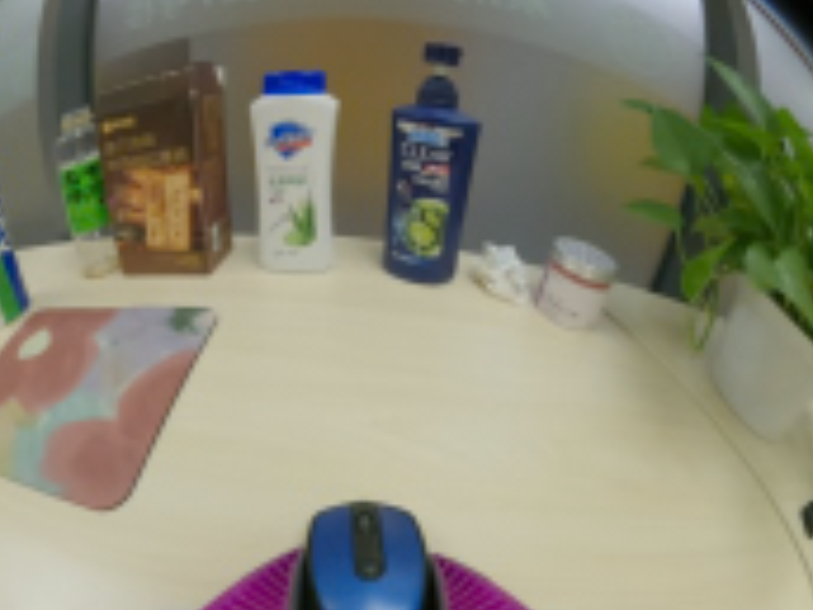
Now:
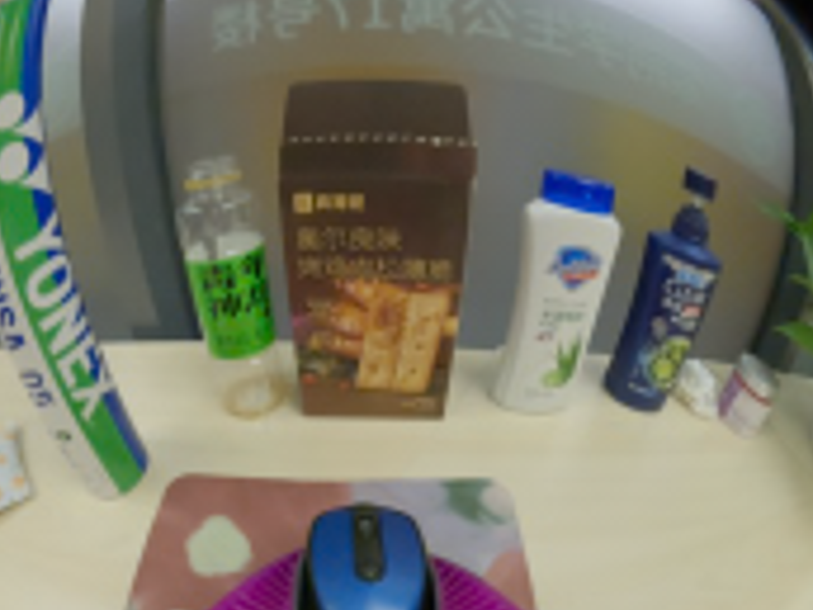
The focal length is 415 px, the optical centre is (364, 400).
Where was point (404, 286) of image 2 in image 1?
[161, 169]
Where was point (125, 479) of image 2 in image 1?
[9, 314]
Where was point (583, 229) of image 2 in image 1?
[294, 107]
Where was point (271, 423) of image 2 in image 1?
[105, 280]
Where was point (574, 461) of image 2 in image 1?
[298, 305]
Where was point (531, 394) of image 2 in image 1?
[278, 254]
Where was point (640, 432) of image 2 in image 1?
[396, 296]
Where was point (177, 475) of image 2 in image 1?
[38, 308]
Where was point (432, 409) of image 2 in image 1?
[200, 266]
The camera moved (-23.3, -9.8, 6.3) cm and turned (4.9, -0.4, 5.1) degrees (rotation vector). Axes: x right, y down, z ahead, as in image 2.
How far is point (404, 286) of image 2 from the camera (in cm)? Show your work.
Same point in image 1: (161, 169)
Lens distortion: too large to triangulate
Depth by eye ~ 26.7 cm
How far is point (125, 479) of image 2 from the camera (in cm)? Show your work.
Same point in image 1: (9, 314)
Lens distortion: too large to triangulate
Depth by eye ~ 28.1 cm
